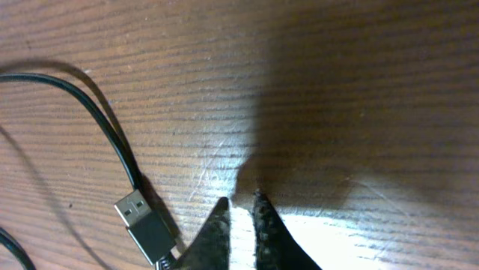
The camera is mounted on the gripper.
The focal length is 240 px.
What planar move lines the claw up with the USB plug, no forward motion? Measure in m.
Left by 0.042m; down by 0.016m
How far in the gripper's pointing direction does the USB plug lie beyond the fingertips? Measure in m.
0.012m
